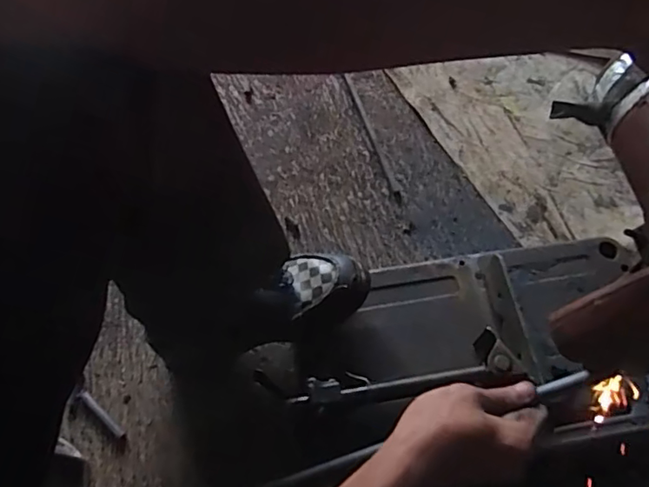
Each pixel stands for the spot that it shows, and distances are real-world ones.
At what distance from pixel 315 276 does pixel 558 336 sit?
1.183 ft

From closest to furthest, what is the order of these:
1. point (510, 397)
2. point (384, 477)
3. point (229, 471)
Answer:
point (384, 477)
point (510, 397)
point (229, 471)

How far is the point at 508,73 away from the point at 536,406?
725 millimetres

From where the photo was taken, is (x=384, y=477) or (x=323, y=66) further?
(x=384, y=477)

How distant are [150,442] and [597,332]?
55.6 centimetres

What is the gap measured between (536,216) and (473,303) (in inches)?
8.93

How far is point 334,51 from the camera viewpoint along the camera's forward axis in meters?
0.306

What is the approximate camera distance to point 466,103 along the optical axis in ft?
3.095

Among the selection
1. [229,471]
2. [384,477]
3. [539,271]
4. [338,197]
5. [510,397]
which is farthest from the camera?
[338,197]

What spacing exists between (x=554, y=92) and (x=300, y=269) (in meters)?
0.594

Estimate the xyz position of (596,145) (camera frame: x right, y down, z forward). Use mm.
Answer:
(446, -160, 905)

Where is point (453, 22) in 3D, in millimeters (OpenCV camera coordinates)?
(67, -115, 288)

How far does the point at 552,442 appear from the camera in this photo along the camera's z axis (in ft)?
2.035

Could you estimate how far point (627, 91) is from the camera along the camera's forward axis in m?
0.459

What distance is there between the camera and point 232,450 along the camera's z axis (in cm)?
66.2

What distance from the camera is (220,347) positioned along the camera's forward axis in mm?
703

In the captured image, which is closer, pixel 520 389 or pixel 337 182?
pixel 520 389

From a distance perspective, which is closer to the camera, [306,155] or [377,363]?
[377,363]

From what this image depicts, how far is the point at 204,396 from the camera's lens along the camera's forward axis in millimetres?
695

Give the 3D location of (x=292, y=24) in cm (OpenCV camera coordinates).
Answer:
(-1.7, -11.8, 29.8)

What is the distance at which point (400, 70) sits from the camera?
38.55 inches

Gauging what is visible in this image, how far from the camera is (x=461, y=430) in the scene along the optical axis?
0.368 meters
